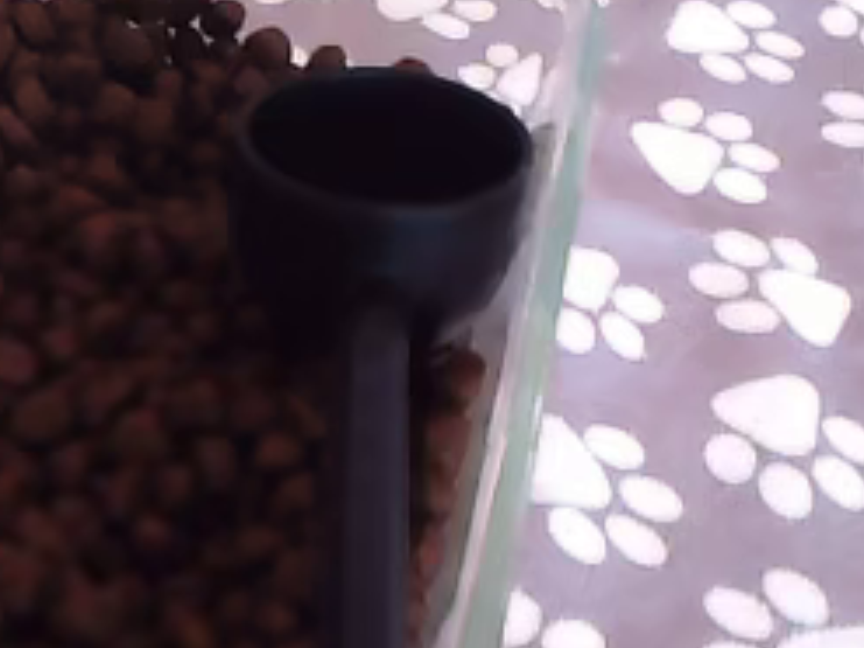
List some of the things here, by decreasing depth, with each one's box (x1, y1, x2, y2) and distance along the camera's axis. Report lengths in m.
1. brown kibble: [241, 28, 294, 74]; 0.296 m
2. brown kibble: [98, 21, 157, 88]; 0.288 m
3. brown kibble: [10, 389, 73, 445]; 0.225 m

